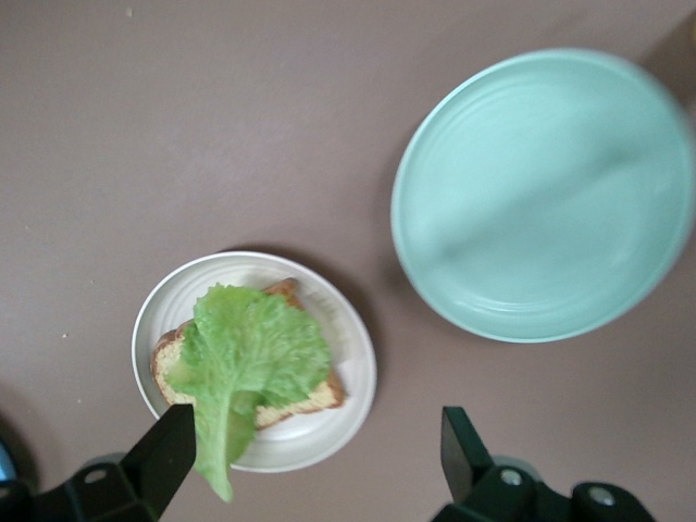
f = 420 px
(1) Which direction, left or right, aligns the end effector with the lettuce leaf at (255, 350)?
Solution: The answer is left.
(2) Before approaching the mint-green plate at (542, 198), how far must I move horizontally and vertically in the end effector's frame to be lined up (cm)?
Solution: Go 15.0 cm right and 8.9 cm up.
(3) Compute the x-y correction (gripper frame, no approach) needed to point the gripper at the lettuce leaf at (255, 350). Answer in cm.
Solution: Move the gripper 5.9 cm left and 2.2 cm down.
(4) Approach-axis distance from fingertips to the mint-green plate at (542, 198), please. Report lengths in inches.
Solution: 5.8 in more.
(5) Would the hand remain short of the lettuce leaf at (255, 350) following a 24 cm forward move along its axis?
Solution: Nope.
